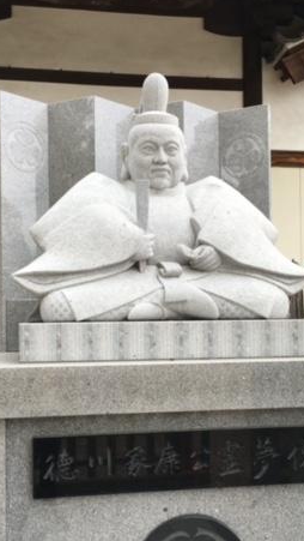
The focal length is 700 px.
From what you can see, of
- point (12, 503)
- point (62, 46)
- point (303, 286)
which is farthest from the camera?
point (62, 46)

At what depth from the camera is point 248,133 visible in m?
4.09

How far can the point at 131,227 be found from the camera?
9.97ft

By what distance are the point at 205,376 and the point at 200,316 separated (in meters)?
0.44

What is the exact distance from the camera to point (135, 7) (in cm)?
663

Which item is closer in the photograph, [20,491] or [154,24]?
[20,491]

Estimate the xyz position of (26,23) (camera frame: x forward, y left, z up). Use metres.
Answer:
(6.50, 1.14, 2.24)

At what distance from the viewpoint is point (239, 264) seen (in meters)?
3.10

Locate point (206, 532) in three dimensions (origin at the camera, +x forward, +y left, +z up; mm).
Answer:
(2582, -206, -987)

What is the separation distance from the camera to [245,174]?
4.09 metres

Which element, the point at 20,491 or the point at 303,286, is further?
the point at 303,286

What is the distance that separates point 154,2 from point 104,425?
4.98 m

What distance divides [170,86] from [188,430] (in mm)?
4703

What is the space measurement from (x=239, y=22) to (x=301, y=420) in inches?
200

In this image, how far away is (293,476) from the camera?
2.64 meters

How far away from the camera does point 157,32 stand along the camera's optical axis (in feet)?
21.9

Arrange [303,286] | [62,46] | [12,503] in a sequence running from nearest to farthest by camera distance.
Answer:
[12,503] → [303,286] → [62,46]

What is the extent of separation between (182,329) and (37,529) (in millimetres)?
942

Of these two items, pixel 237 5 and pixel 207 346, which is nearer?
pixel 207 346

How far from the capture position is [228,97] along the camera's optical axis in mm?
6783

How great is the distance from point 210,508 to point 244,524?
6.0 inches

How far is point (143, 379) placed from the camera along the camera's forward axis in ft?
8.30

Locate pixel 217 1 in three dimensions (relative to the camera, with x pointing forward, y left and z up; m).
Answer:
(6.70, -0.61, 2.51)
